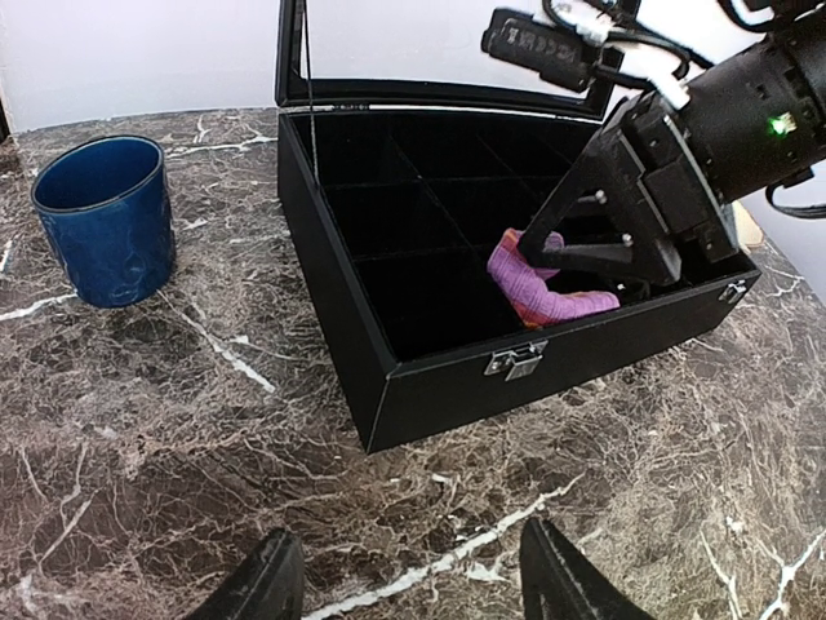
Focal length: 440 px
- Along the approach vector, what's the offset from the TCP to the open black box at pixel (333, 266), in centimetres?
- approximately 14.4 centimetres
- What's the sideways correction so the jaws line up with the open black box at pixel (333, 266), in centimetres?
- left 3.7 centimetres
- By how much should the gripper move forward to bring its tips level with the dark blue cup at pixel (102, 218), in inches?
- approximately 5.5 inches
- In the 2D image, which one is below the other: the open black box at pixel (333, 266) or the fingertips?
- the fingertips
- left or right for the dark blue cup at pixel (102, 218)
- left
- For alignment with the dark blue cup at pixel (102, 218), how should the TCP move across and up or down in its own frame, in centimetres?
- left 16.6 centimetres, up 5.2 centimetres
